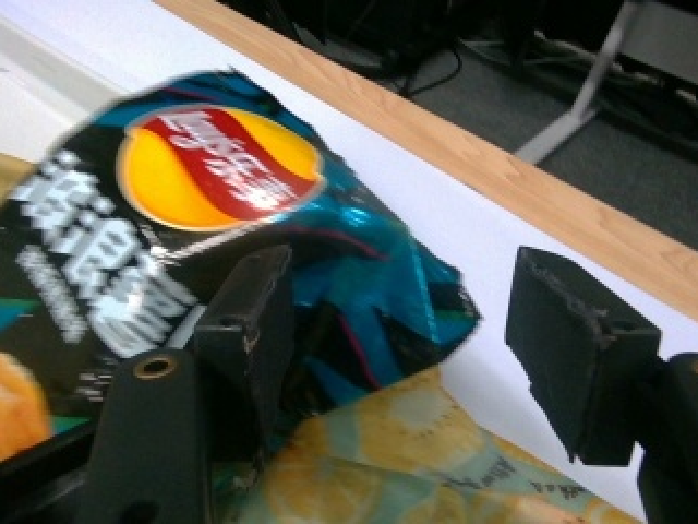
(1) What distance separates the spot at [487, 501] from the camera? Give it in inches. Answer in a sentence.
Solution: Measured from the camera, the spot at [487, 501] is 5.2 in away.
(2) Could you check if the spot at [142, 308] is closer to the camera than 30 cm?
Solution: yes
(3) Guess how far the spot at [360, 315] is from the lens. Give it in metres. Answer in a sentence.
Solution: The spot at [360, 315] is at a depth of 0.145 m.
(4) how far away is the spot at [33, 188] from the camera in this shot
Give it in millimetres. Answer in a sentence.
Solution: The depth of the spot at [33, 188] is 138 mm.
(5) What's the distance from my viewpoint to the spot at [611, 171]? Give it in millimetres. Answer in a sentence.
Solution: From the lens, the spot at [611, 171] is about 1367 mm away.
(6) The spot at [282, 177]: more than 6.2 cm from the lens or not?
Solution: yes
